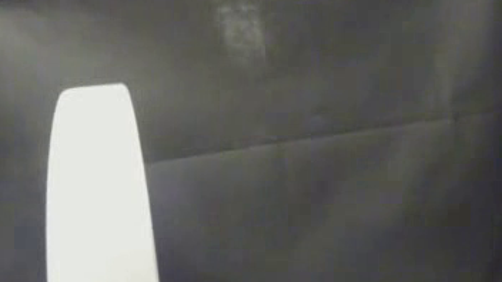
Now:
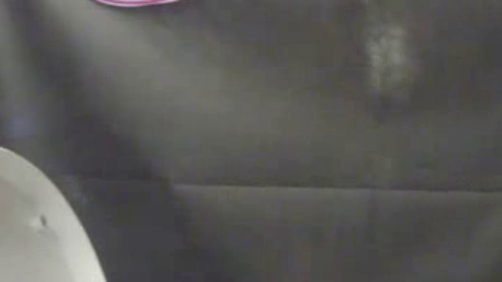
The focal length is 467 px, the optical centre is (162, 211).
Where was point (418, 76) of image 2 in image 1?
[297, 28]
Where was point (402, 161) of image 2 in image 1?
[297, 113]
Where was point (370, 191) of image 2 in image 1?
[272, 147]
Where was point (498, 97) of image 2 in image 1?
[376, 41]
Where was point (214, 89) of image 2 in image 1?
[96, 68]
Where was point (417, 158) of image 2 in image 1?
[310, 109]
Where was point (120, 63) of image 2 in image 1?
out of view
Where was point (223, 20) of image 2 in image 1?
[95, 0]
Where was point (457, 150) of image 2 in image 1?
[346, 95]
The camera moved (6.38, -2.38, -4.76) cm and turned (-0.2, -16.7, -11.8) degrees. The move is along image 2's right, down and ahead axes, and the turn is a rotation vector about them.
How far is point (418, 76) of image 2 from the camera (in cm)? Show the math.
In image 1: (297, 28)
Lens distortion: too large to triangulate
Depth ≈ 63.2 cm
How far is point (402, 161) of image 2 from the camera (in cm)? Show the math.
In image 1: (297, 113)
Lens distortion: too large to triangulate
Depth ≈ 65.9 cm
